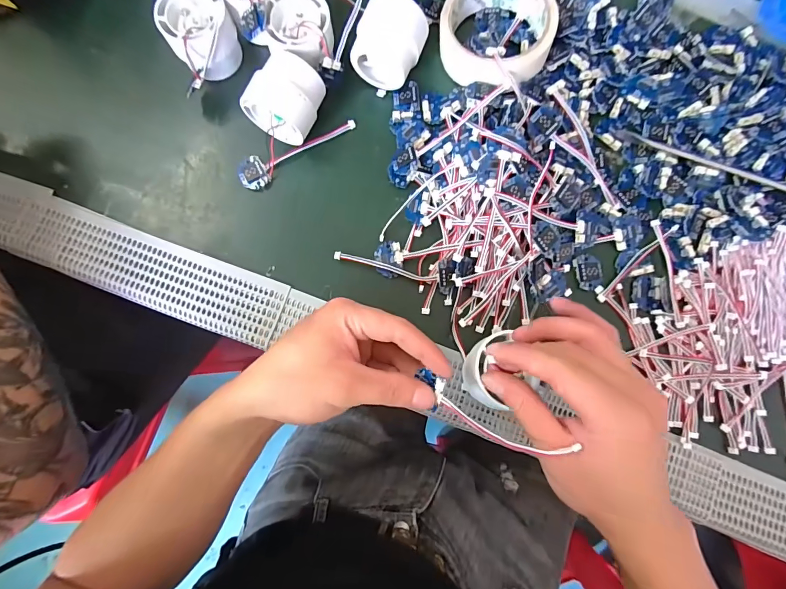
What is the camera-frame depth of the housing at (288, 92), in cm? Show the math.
Edge pixels: (305, 61), (264, 132)
Real span across the view ≈ 6.7 cm
Apparent span = √((305 − 264)² + (132 − 61)²) = 82 px
Focal length ≈ 390 px
Depth = focal length × real span ÷ apparent span = 390 × 6.7 ÷ 82 = 31.9 cm
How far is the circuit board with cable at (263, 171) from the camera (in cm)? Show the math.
Edge pixels: (246, 188), (351, 119)
Real span across the view ≈ 10.9 cm
Apparent span = √((351 − 246)² + (188 − 119)²) = 126 px
Depth = focal length × real span ÷ apparent span = 390 × 10.9 ÷ 126 = 33.7 cm
